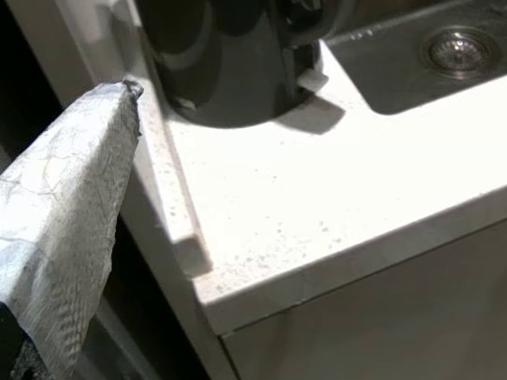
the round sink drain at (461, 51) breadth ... 4.2 inches
